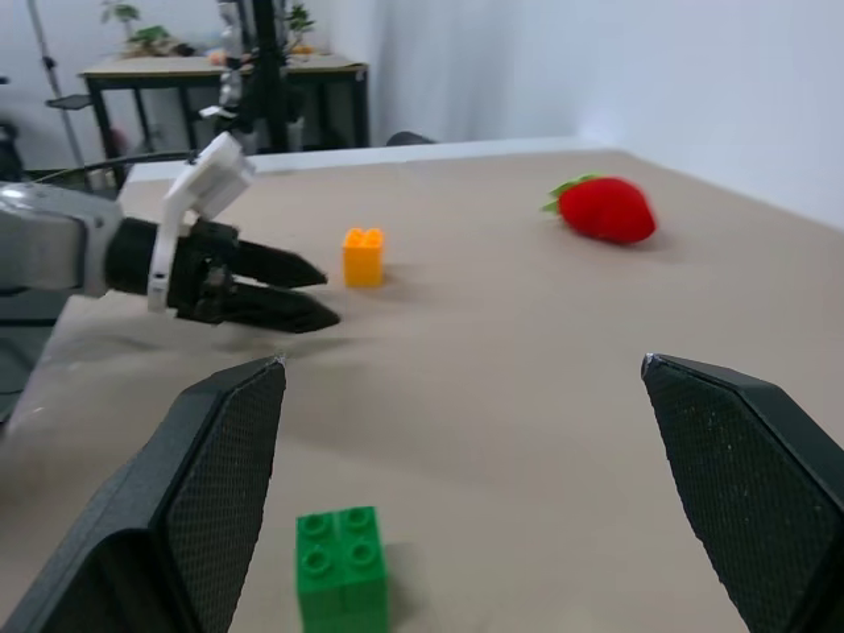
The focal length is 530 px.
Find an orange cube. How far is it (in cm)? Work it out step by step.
Pixel: (364, 244)
Endpoints: (363, 230), (363, 286)
Apparent span = 286 - 230 = 56 px
Actual span: about 4.6 cm
Depth = focal length * actual span / apparent span = 530 * 4.6 / 56 = 43.5 cm
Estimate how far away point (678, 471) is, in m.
0.090
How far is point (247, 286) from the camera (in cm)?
33.1
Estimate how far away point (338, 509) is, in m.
0.237
